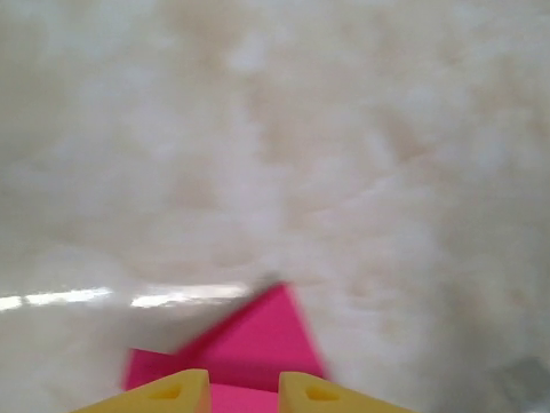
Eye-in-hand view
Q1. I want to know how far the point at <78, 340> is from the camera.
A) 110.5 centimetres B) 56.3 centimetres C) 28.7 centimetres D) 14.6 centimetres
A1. D)

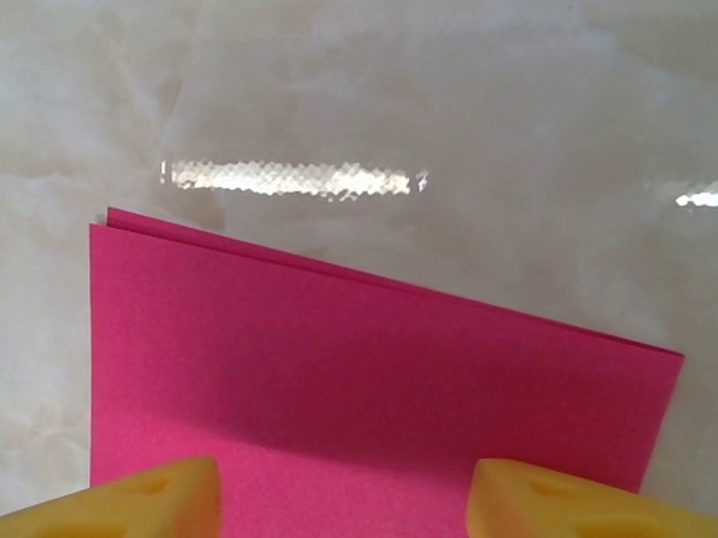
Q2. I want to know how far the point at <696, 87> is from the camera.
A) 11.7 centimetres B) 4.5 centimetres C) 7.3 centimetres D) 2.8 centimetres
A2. C)

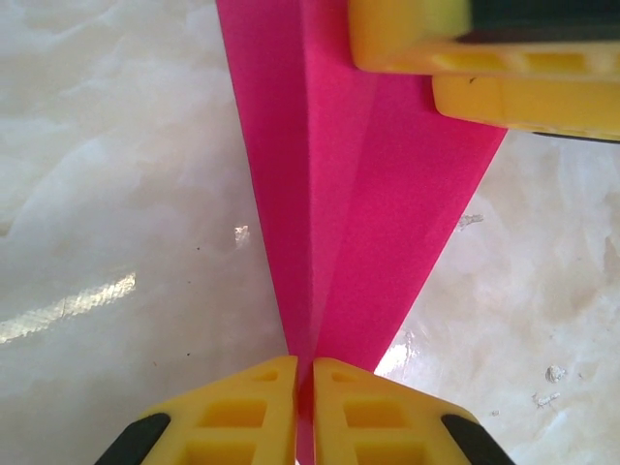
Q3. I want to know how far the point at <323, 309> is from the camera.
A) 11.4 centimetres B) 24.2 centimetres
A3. A)

